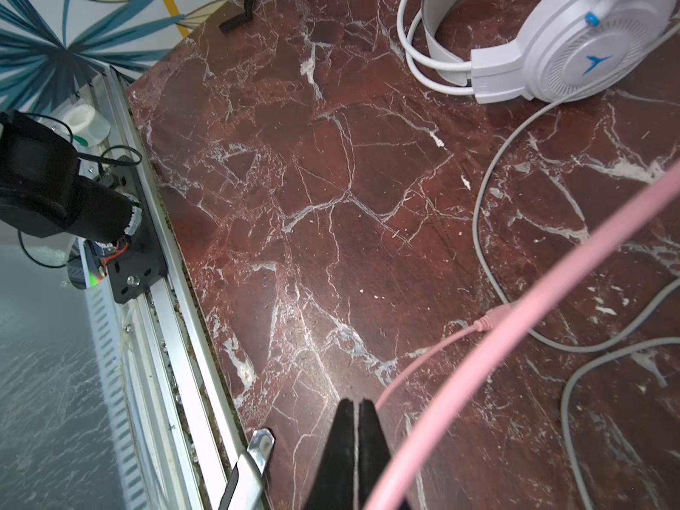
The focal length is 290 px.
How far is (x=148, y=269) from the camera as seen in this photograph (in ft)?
1.156

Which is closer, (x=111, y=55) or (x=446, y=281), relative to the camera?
(x=446, y=281)

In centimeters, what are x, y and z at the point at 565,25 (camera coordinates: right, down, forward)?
(15.4, -14.7, 18.5)

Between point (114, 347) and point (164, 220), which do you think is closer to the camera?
point (114, 347)

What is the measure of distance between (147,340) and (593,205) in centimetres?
45.7

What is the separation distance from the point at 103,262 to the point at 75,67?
13.98 inches

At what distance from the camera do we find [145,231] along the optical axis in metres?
0.370

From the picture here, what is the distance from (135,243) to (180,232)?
0.187 feet

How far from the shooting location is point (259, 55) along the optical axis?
0.403 m

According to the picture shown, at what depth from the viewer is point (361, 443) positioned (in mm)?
74

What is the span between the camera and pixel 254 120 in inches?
14.72

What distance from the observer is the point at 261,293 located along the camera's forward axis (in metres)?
0.307

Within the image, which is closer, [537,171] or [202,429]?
[537,171]

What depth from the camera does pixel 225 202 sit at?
35.4 centimetres

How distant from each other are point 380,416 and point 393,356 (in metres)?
0.046

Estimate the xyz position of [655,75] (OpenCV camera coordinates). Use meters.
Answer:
(0.274, -0.146, 0.233)

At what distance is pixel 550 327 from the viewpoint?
0.706ft
